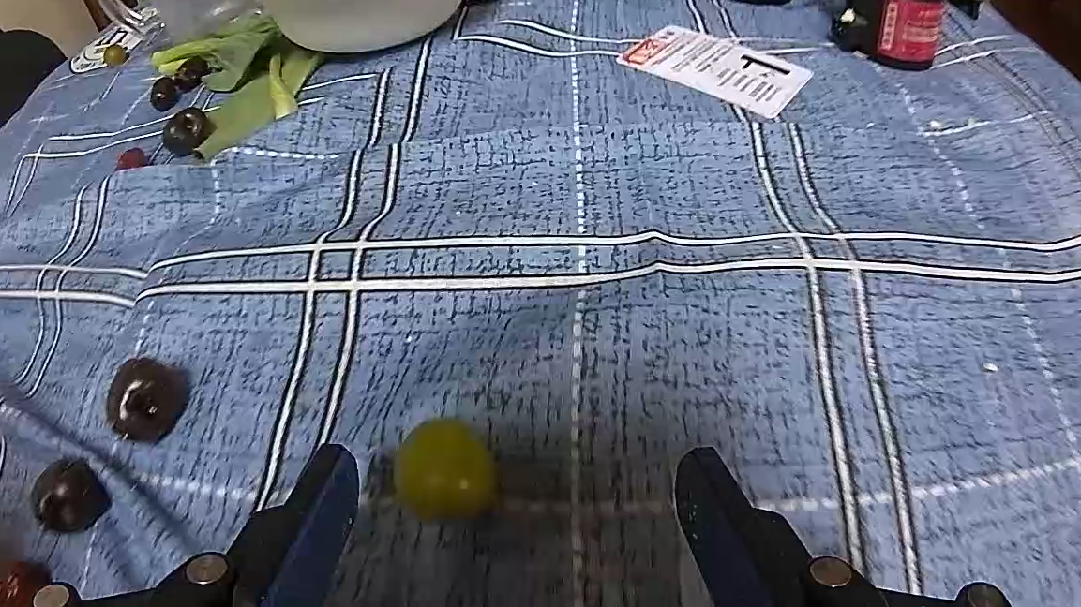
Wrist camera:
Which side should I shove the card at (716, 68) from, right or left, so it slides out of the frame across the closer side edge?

Left

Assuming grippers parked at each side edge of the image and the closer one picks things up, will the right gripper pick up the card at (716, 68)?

Yes

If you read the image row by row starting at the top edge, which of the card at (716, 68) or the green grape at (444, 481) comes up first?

The card

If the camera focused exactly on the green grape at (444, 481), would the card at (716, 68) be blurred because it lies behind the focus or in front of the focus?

Behind the focus

